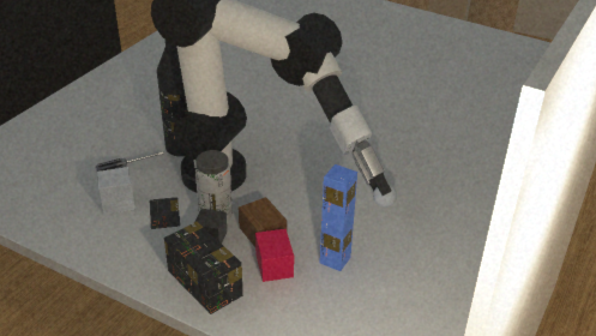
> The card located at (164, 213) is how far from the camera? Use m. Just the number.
1.41
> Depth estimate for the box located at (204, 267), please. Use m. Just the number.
1.19
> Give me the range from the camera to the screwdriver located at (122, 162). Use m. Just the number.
1.51
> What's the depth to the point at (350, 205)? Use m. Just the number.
1.23
